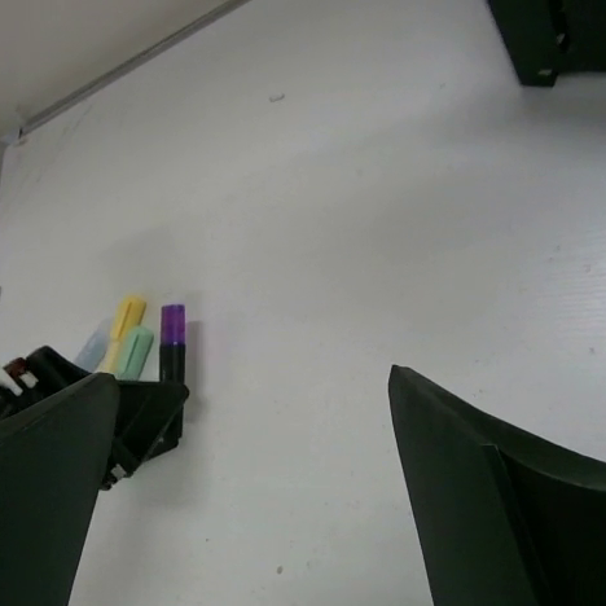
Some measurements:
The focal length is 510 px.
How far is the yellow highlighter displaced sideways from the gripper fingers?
left: 12.4cm
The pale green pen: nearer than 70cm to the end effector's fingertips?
yes
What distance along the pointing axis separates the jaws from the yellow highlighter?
23.1cm
